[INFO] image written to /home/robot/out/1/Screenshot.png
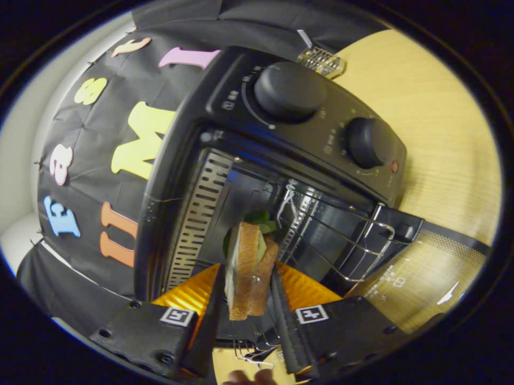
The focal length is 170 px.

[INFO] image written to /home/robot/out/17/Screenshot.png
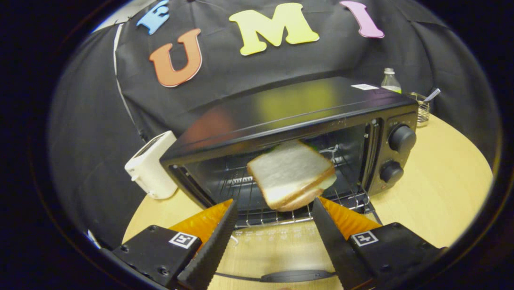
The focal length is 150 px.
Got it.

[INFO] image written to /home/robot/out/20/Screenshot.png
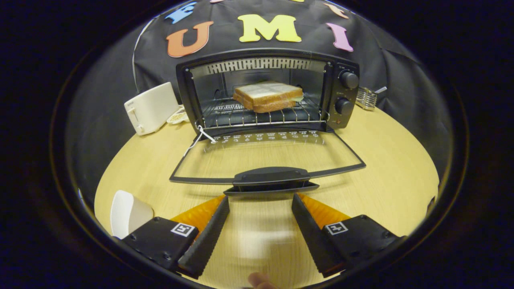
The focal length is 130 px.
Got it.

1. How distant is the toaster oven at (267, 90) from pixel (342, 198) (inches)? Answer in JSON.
{"result_in": 9.6}
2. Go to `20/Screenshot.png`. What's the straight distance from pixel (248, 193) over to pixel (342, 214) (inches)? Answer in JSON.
{"result_in": 3.9}
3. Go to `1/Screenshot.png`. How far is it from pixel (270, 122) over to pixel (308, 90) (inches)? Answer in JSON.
{"result_in": 1.2}
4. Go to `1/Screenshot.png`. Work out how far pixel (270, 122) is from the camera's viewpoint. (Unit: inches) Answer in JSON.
{"result_in": 3.5}
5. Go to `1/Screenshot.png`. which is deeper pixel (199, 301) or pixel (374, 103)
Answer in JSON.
{"result": "pixel (374, 103)"}
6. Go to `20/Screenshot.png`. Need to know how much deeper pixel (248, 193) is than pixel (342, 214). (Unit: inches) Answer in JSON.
{"result_in": 1.9}
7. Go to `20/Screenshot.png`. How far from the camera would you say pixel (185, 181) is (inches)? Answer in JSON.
{"result_in": 5.2}
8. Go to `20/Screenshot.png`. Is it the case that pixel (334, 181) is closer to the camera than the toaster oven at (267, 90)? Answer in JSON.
{"result": true}
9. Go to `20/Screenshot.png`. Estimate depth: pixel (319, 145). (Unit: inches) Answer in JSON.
{"result_in": 9.3}
